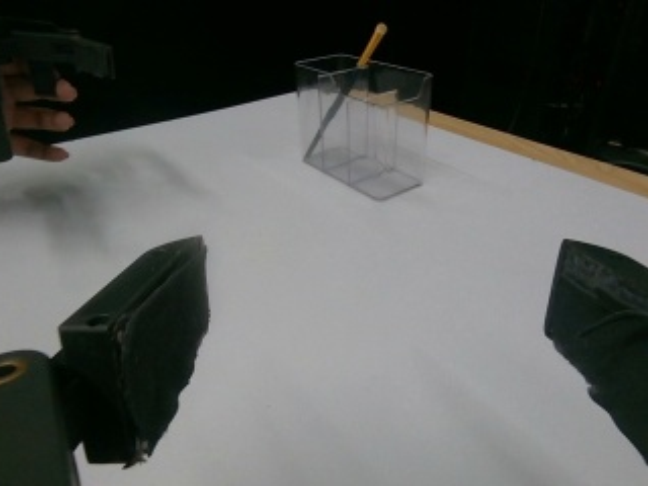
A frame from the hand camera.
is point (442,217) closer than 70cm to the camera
yes
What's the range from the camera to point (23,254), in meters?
about 0.346m
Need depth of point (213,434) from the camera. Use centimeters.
about 20.8cm
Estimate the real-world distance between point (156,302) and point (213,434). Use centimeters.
about 15.7cm
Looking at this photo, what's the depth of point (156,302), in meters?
about 0.076m
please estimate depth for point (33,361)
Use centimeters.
about 6.3cm
